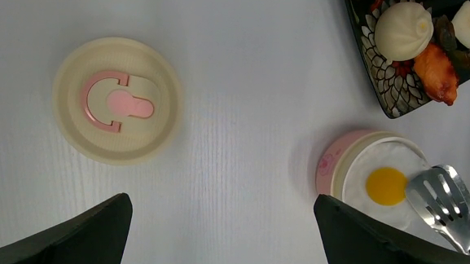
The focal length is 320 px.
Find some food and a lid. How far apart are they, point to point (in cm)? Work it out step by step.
Food: at (435, 71), depth ≈ 34.3 cm
Lid: at (116, 90), depth ≈ 28.5 cm
Offset in the image plane ≈ 32.8 cm
Depth offset = 34.3 - 28.5 = 5.8 cm
Total distance = √(offset in the image plane² + depth offset²) = √(32.8² + 5.8²) = 33.3 cm
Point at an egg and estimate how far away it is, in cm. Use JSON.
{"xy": [379, 174], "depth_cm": 32.9}
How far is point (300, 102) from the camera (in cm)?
34.6
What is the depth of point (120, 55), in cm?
28.2
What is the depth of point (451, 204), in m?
0.304
